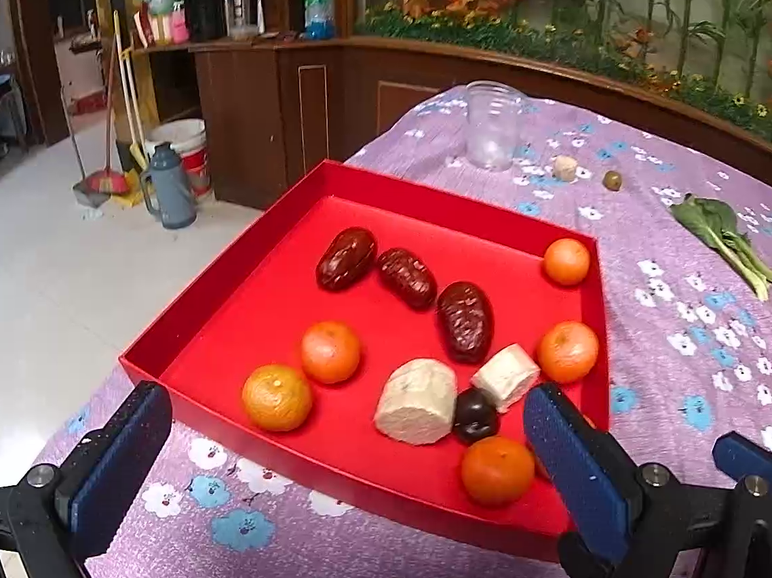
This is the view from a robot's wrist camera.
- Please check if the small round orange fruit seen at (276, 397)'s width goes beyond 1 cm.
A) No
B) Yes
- B)
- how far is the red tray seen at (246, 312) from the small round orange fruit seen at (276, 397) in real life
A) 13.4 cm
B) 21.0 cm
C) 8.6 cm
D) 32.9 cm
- C)
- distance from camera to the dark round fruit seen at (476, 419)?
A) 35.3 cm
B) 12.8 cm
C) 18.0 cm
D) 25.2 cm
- C)
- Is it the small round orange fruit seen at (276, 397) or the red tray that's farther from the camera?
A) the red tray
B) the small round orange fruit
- A)
